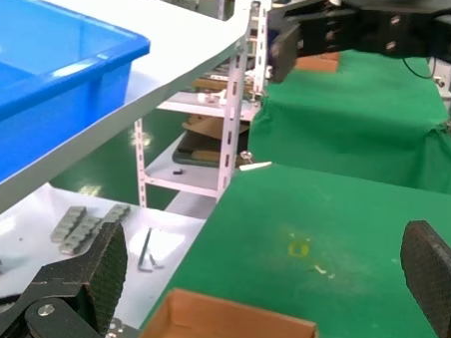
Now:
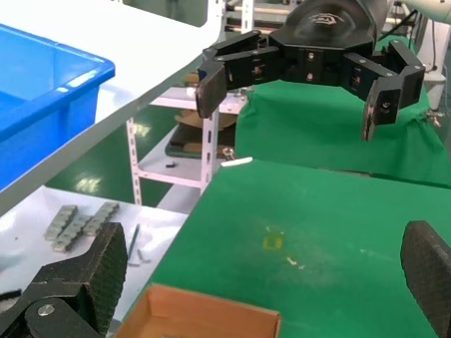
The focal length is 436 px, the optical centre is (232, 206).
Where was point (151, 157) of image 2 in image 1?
[157, 163]
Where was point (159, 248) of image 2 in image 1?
[175, 253]
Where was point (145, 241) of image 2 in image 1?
[158, 246]
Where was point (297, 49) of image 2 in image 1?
[378, 12]
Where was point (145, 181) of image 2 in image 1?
[151, 188]
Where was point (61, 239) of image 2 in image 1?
[68, 241]
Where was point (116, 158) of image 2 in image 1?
[118, 165]
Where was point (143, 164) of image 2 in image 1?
[149, 170]
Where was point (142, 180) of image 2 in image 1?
[148, 187]
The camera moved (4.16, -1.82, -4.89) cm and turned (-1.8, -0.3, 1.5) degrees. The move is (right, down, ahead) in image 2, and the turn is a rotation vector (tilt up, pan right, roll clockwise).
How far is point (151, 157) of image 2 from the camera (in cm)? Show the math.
Match in image 1: (157, 163)
Lens distortion: small
Without the rotation = (157, 163) rotated by (1.8, 0.3, -1.5) degrees = (158, 151)
Parallax in x = 158 - 151 = 7 px, too small to triangulate
Estimated depth: about 194.5 cm
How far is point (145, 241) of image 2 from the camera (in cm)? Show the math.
Match in image 1: (158, 246)
Lens distortion: small
Without the rotation = (158, 246) rotated by (1.8, 0.3, -1.5) degrees = (161, 234)
Parallax in x = 161 - 145 = 16 px
Pixels from centre = 161 - 232 = -71 px
Depth = (focal length * move right - pixels from centre * move ahead) / parallax = (436 * 4.16 - (-71) * (-4.89)) / 16 = (1813.76 - 347.19) / 16 = 1466.57 / 16 = 91.7 cm
